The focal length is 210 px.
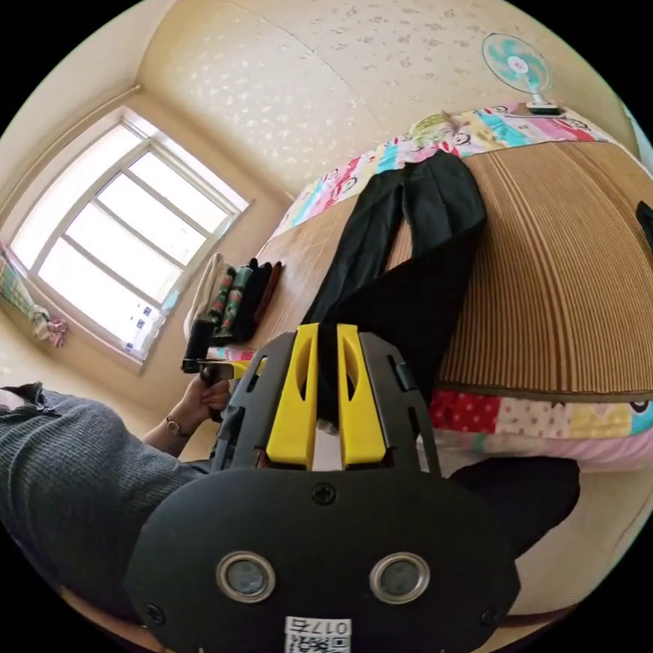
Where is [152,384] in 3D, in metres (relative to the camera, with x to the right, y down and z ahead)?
(-1.349, 0.447, 1.255)

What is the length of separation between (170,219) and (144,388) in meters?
1.463

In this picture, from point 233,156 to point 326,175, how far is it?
1010 millimetres

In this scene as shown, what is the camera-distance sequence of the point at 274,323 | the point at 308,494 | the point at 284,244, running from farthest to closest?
1. the point at 284,244
2. the point at 274,323
3. the point at 308,494

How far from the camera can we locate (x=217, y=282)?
2.419 feet

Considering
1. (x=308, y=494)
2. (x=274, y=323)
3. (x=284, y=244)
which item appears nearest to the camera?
(x=308, y=494)

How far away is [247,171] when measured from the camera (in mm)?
1659

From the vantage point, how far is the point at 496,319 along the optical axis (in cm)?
24.3

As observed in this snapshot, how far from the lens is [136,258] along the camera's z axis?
4.136 feet

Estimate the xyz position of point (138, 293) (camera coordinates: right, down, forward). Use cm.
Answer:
(-149.3, -26.9, 126.2)

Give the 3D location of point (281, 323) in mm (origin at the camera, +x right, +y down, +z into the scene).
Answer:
(-135, -8, 624)

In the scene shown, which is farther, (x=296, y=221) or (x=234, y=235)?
(x=234, y=235)

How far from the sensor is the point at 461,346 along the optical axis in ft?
0.862

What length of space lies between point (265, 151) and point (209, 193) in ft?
2.272

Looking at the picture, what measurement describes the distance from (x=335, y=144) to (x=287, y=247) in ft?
3.202

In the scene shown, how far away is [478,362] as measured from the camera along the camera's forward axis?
236 millimetres

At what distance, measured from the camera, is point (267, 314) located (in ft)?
2.419

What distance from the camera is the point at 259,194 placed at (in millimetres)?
1764

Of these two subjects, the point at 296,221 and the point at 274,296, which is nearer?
the point at 274,296

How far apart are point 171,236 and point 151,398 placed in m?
1.376

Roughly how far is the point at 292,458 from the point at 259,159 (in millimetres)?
2201

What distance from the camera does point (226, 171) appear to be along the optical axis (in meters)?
1.537
